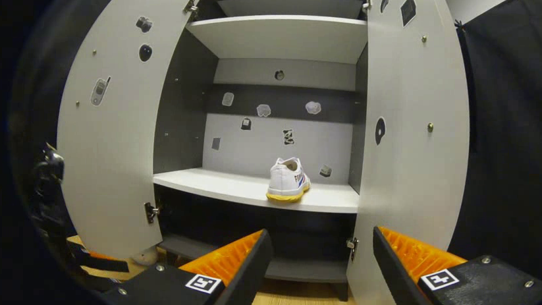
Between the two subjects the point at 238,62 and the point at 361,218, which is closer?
the point at 361,218

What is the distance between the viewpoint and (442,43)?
0.341 ft

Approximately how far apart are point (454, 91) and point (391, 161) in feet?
0.453

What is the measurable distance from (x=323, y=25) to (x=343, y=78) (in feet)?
0.830

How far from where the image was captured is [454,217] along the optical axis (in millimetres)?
98

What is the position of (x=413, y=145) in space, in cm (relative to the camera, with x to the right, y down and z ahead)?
(13.5, -0.5, 16.9)

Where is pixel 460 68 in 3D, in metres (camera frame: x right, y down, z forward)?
(0.135, -0.068, 0.095)

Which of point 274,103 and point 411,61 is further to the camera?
point 274,103

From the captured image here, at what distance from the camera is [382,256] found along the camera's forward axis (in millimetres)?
109

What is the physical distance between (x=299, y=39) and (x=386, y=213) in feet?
1.763

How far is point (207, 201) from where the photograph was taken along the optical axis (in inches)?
27.49

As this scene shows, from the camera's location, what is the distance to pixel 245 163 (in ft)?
2.309

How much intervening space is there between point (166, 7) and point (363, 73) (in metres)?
0.561

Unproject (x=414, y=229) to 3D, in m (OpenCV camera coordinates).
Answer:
(0.122, 0.085, 0.146)

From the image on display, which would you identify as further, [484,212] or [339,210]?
[484,212]

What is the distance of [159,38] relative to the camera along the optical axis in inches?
14.59

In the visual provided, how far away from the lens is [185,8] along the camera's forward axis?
402mm

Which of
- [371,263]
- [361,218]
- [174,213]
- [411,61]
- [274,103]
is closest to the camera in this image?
[411,61]

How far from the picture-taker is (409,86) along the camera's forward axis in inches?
6.99

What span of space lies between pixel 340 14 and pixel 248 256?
0.758 m

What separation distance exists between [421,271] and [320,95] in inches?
25.43

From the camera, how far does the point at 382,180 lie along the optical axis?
248 mm

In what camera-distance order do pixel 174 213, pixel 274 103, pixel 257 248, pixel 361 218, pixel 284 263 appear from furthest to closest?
pixel 274 103 > pixel 174 213 > pixel 284 263 > pixel 361 218 > pixel 257 248
